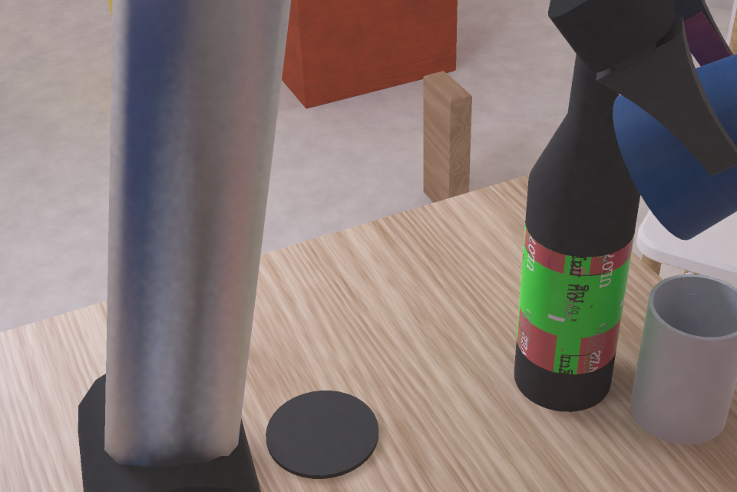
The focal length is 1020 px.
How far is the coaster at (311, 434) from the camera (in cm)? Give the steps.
Physical size ≈ 8.4 cm
Edge pixels: (266, 434), (378, 434)
Size in the image = 378 − 266 = 112 px
Distance from the camera = focal length × physical size ÷ size in the image = 1020 × 8.4 ÷ 112 = 76.5 cm
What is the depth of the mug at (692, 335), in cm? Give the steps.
Physical size ≈ 12.5 cm
Edge pixels: (674, 443), (703, 275)
Size in the image = √((703 − 674)² + (443 − 275)²) = 170 px
Distance from the camera = focal length × physical size ÷ size in the image = 1020 × 12.5 ÷ 170 = 75.0 cm
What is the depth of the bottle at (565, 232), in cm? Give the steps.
Physical size ≈ 7.4 cm
Edge pixels: (525, 226), (633, 242)
Size in the image = √((633 − 525)² + (242 − 226)²) = 109 px
Distance from the camera = focal length × physical size ÷ size in the image = 1020 × 7.4 ÷ 109 = 69.2 cm
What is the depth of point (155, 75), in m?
0.362
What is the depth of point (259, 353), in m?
0.844
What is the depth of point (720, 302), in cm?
74.4
